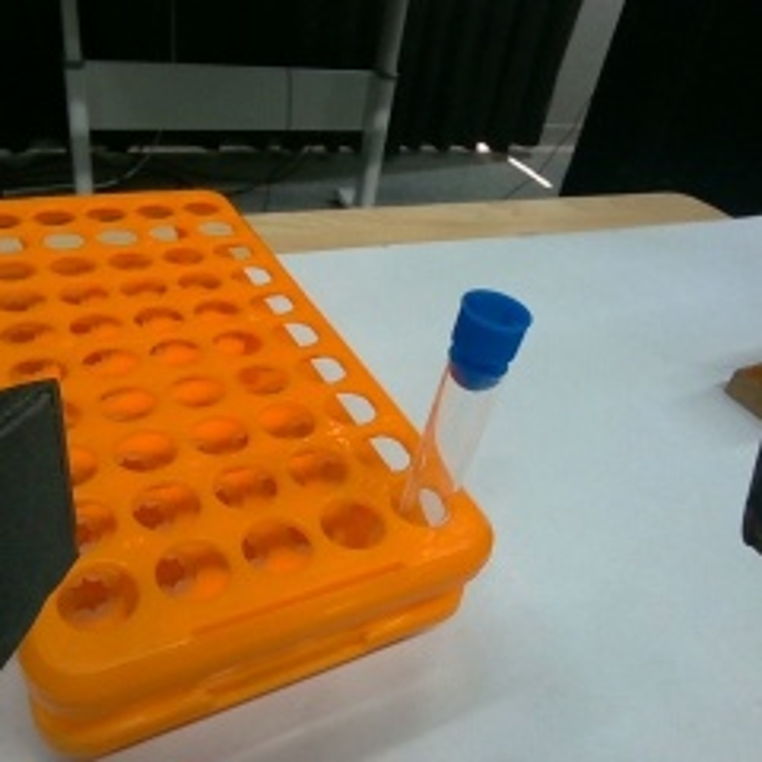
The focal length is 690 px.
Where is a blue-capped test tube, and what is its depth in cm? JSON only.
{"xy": [493, 315], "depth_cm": 15.4}
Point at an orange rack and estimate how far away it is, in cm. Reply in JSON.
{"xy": [255, 573], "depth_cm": 17.2}
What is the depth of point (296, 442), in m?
0.21
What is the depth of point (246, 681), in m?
0.18
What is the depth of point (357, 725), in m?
0.19
